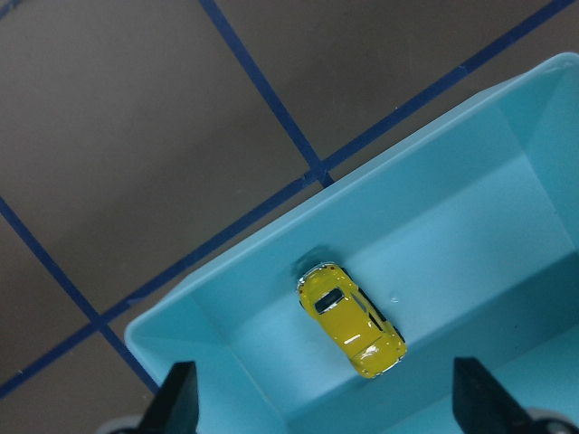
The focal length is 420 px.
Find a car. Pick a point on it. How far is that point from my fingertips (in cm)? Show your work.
Where the fingertips would meet: pixel (323, 371), depth ~ 16.0 cm
Car: pixel (373, 344), depth ~ 34.0 cm
Forward = object depth - fingertip depth = 34.0 - 16.0 = 18.0 cm
Right of the fingertips ~ 5.3 cm
Down from the fingertips ~ 4.6 cm
Total distance = sqrt(forward**2 + right**2 + down**2) = sqrt(18.0**2 + 5.3**2 + 4.6**2) = 19.3 cm
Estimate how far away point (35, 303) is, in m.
0.376
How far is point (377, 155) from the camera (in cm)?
34.0
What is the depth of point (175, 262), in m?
0.365
